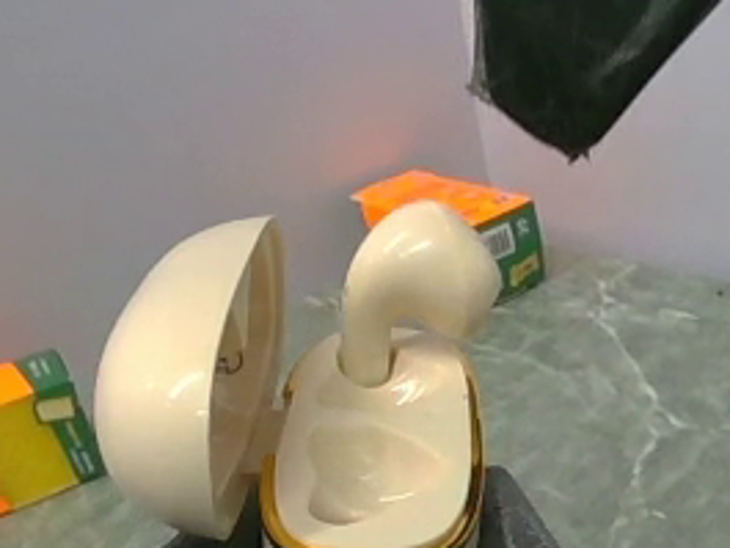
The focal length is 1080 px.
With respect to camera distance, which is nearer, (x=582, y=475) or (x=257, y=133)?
(x=582, y=475)

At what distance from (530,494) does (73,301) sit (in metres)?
0.374

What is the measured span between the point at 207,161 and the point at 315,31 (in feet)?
0.447

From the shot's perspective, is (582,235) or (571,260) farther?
(582,235)

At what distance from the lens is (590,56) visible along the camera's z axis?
0.110m

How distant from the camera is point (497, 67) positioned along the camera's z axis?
0.116m

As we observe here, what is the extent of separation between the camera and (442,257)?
0.127m

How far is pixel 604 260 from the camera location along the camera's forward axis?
866 millimetres

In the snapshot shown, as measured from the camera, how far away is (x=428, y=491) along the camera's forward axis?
4.32 inches

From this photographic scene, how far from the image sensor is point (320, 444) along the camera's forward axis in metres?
0.117

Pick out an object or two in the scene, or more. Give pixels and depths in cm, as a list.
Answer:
- cream charging case [370,519]: 10.5 cm
- lid [191,378]: 10.0 cm

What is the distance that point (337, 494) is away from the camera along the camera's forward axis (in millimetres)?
111

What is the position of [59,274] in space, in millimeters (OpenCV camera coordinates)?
(-214, 1, 777)

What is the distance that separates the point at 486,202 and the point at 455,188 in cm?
5.1

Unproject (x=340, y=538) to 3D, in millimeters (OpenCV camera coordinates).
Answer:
(-2, 25, 102)

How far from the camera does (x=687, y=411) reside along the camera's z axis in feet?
2.073

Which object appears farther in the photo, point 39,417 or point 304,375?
point 39,417

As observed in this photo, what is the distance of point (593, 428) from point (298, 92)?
0.382 metres
